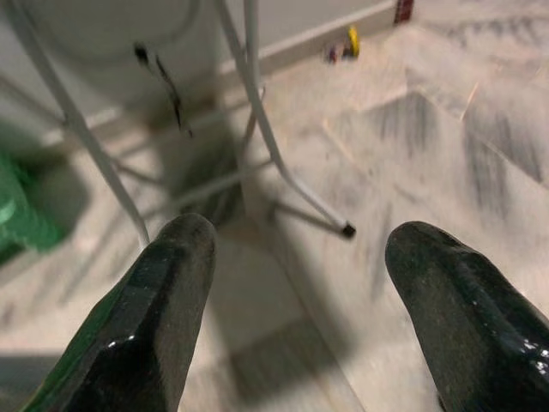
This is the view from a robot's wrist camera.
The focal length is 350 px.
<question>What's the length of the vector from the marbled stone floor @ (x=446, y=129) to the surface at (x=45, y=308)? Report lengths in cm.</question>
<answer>As the crow flies, the marbled stone floor @ (x=446, y=129) to the surface at (x=45, y=308) is 113.3 cm.</answer>
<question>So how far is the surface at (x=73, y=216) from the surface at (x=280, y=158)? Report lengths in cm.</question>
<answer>The distance of the surface at (x=73, y=216) from the surface at (x=280, y=158) is about 63.0 cm.</answer>
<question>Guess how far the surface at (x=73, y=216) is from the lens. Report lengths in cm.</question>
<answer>As far as I can tell, the surface at (x=73, y=216) is 97.7 cm from the camera.</answer>
